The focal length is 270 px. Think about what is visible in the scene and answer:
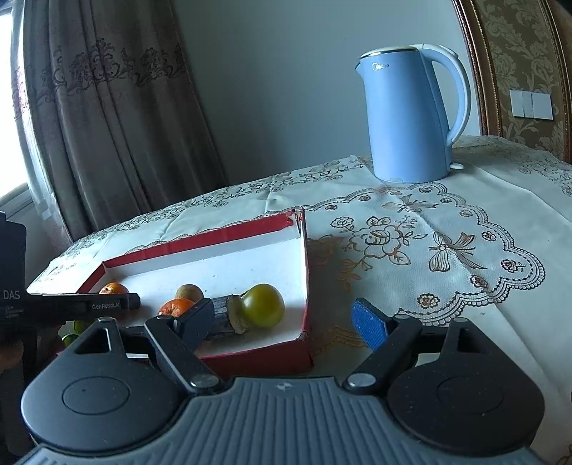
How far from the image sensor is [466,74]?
27.9cm

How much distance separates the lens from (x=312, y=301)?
23.0 cm

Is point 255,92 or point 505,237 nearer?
point 505,237

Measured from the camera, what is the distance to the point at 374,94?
1.260 feet

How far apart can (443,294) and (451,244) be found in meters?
0.073

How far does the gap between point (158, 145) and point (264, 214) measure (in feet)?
2.955

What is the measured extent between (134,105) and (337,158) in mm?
899

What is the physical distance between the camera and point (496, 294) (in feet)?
0.540

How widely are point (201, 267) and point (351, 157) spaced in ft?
1.505

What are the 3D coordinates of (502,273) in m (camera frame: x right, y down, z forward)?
(0.195, 0.031, 0.179)

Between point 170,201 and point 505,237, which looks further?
point 170,201

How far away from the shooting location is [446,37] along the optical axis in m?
0.607

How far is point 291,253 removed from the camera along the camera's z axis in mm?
299

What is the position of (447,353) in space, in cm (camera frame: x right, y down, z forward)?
(4.8, 3.4, 6.3)

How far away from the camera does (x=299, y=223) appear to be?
1.017ft

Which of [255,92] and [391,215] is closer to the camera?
[391,215]

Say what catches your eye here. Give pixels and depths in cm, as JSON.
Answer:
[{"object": "light blue kettle", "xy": [410, 118], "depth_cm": 35.8}, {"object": "embroidered tablecloth", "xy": [447, 250], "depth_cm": 22.8}]

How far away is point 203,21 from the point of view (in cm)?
97.0
